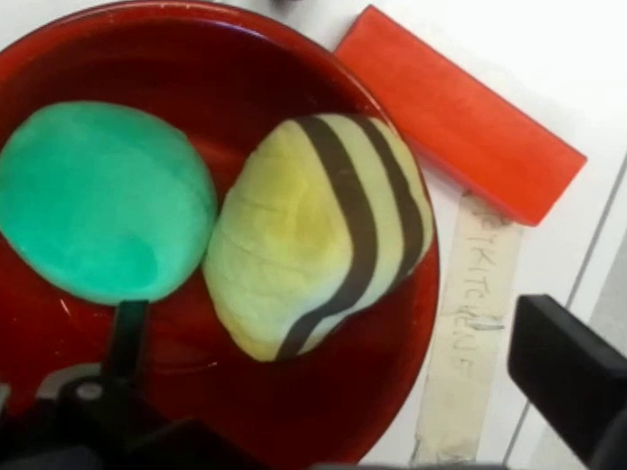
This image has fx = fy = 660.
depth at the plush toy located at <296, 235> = 0.166 m
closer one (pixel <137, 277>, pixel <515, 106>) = Pixel <137, 277>
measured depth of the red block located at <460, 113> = 0.236 m
